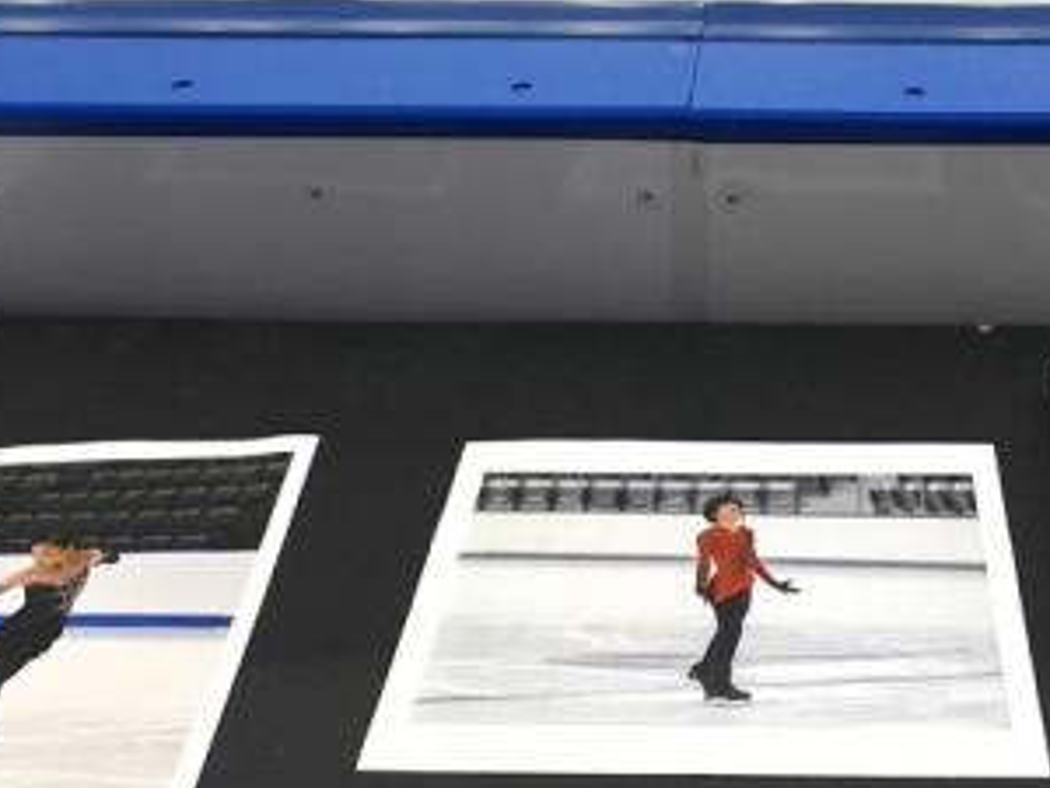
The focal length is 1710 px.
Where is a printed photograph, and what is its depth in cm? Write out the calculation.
Location: (719, 618)
Endpoints: (411, 618), (1020, 618)
Apparent size = 1020 − 411 = 609 px
Actual size ≈ 28.2 cm
Distance = focal length × actual size ÷ apparent size = 1710 × 28.2 ÷ 609 = 79.2 cm
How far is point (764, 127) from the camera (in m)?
0.933
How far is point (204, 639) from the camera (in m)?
0.782
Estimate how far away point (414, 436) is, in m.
0.902
